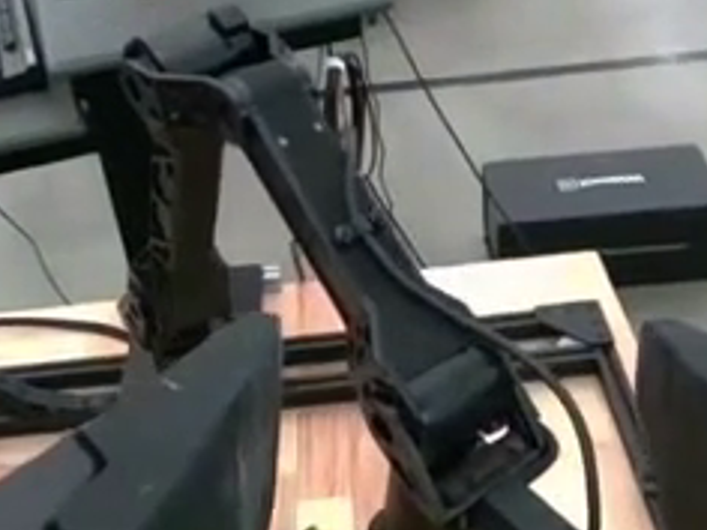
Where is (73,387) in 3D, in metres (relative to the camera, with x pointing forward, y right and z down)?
(0.914, -0.258, 0.112)

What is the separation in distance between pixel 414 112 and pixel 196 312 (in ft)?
7.453

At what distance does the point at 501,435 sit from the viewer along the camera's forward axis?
52.6 centimetres

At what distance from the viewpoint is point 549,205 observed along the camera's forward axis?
85.74 inches

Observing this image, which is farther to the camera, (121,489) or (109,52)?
(109,52)

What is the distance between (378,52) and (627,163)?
4.288ft

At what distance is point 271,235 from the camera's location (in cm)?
254.3

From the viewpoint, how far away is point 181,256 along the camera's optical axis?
29.24 inches

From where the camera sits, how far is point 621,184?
2.225 m

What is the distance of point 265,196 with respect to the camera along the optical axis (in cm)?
268.4

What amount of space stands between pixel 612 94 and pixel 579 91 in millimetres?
103

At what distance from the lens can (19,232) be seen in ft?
8.496

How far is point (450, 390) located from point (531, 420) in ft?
0.186

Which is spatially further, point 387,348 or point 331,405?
point 331,405

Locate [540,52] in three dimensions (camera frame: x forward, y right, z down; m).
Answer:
(3.269, 0.641, -0.729)

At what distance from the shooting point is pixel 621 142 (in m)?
2.792

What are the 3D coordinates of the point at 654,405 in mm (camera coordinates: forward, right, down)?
(99, 30, 14)

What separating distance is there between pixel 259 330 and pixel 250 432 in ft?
0.049

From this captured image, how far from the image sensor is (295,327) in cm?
95.8

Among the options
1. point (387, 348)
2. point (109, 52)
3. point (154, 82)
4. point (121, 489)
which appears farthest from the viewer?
point (109, 52)

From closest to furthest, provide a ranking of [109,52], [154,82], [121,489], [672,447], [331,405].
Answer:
[121,489] < [672,447] < [154,82] < [331,405] < [109,52]

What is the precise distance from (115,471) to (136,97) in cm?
56.4

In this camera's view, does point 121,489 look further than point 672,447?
No
